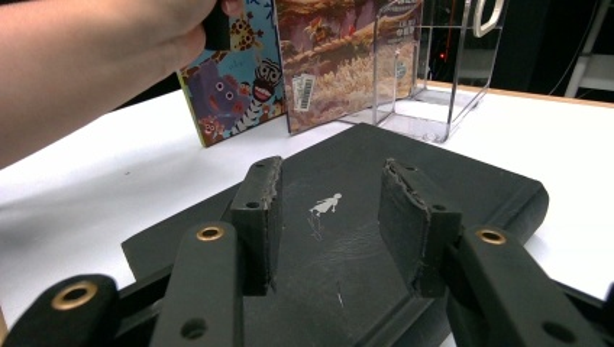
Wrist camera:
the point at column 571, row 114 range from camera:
13.3 inches
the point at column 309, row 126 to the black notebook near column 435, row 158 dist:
6.9 inches
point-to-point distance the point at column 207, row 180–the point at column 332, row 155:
5.2 inches
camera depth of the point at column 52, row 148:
16.0 inches
